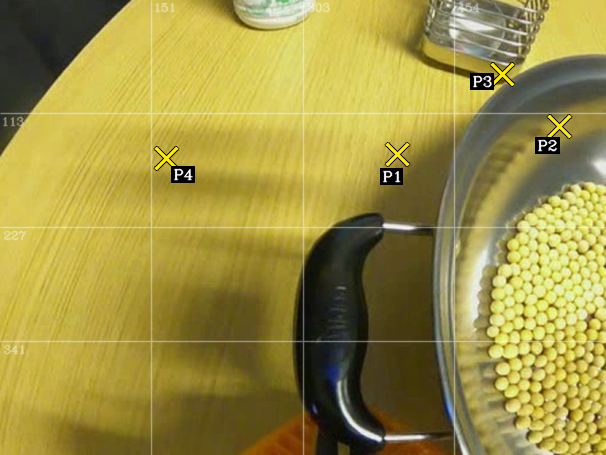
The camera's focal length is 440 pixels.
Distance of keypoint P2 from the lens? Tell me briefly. Keypoint P2 sits about 0.194 metres away.
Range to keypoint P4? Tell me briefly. About 0.244 metres.
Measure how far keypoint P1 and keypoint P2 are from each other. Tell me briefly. Just about 0.093 metres.
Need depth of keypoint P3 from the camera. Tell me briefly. The depth is 0.257 metres.
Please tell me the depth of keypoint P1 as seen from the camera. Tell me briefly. 0.241 metres or so.
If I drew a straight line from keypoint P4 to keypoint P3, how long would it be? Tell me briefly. Close to 0.226 metres.
